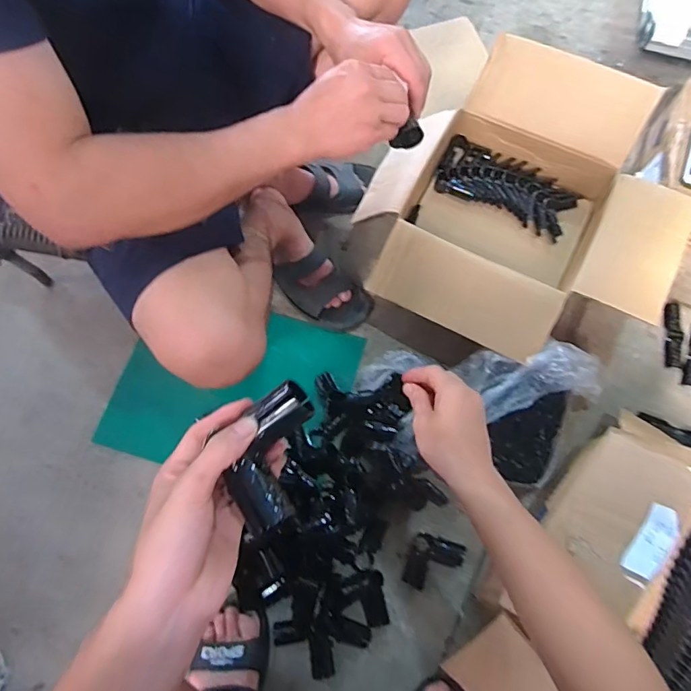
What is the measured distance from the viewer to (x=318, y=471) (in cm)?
79.9

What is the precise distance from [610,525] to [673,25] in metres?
0.944

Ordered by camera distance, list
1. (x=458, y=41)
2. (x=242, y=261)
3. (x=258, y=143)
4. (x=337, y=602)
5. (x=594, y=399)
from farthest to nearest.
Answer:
1. (x=458, y=41)
2. (x=594, y=399)
3. (x=337, y=602)
4. (x=242, y=261)
5. (x=258, y=143)

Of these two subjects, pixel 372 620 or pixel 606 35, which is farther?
pixel 606 35

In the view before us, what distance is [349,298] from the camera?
3.015ft

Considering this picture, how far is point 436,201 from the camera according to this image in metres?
0.963

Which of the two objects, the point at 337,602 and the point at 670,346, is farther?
the point at 670,346

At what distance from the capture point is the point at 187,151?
47.6 cm

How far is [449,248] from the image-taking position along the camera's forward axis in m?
0.806

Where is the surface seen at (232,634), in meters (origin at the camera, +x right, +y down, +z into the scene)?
(-0.165, 0.423, 0.725)

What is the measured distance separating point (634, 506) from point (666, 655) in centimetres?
20.8

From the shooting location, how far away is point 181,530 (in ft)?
1.007

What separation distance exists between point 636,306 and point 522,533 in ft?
1.706

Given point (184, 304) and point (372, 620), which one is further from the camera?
point (372, 620)

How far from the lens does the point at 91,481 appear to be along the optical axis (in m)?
0.837

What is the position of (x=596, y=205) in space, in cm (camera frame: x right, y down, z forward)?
(47.3, -26.5, 93.1)

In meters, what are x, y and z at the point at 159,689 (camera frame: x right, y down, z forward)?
(-0.114, 0.210, 0.302)

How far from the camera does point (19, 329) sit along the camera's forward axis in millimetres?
927

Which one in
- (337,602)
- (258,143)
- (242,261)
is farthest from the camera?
(337,602)

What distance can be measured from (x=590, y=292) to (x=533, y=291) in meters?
0.103

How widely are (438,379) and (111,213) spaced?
0.364 metres

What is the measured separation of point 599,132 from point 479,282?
1.242 feet

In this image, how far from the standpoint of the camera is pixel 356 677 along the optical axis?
72.9cm
